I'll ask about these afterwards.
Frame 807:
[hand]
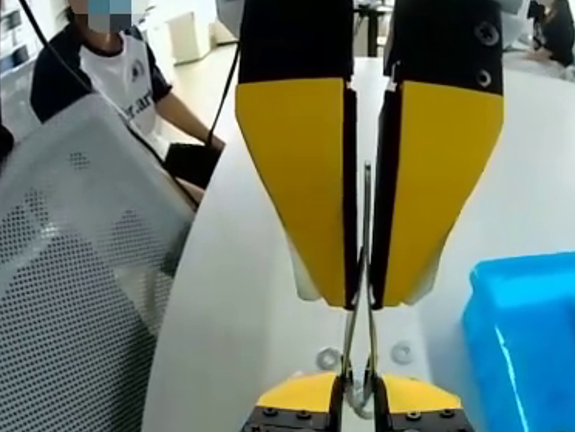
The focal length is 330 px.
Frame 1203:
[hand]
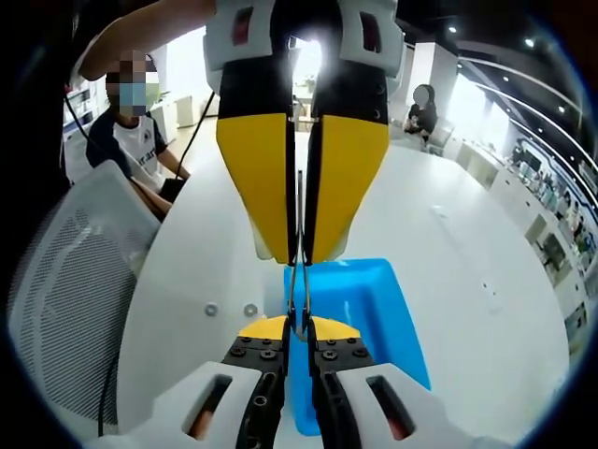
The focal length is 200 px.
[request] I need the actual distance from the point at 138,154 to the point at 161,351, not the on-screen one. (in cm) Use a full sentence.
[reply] distance from the point at 138,154 to the point at 161,351 is roughly 75.8 cm
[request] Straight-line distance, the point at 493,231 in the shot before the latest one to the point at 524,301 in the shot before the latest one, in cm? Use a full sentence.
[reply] A string stretched from the point at 493,231 in the shot before the latest one to the point at 524,301 in the shot before the latest one would measure 8.6 cm.
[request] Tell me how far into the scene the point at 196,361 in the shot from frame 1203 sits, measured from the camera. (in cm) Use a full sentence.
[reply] The point at 196,361 in the shot from frame 1203 has a depth from the camera of 15.2 cm.
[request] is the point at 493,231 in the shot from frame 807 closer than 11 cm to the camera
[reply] Nope
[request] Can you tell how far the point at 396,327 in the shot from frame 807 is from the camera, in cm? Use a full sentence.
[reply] The depth of the point at 396,327 in the shot from frame 807 is 20.1 cm.
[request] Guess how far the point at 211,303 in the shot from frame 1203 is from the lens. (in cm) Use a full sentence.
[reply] The estimated depth of the point at 211,303 in the shot from frame 1203 from the camera is 20.7 cm.
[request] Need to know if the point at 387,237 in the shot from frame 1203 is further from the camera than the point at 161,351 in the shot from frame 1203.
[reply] Yep
